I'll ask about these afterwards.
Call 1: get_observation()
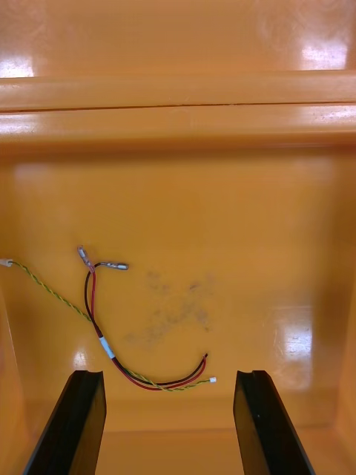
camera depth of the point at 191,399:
275 mm.
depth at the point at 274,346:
262 mm.
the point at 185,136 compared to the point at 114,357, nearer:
The point at 185,136.
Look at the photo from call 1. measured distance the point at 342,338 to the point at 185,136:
233 mm.
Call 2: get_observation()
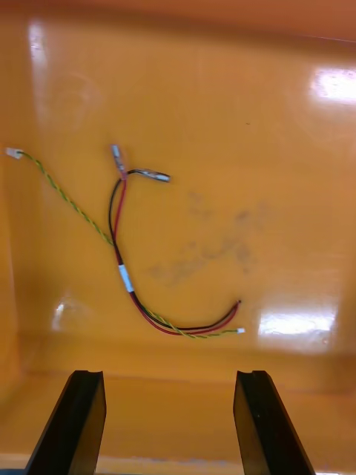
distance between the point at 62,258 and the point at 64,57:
127 mm.
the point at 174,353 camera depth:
244 mm.
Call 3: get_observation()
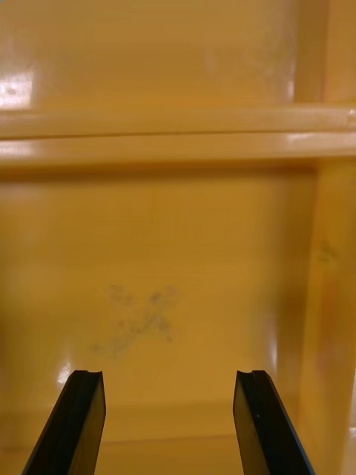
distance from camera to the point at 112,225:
244 mm.
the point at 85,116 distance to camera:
165 mm.
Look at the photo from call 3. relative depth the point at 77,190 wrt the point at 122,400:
-45 mm.
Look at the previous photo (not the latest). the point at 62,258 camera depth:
211 mm.
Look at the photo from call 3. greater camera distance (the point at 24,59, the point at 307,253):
The point at 307,253.
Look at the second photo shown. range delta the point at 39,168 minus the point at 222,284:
-34 mm.
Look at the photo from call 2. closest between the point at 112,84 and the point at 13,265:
The point at 112,84.
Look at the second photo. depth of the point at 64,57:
165 mm.
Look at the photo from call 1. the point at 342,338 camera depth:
262 mm.
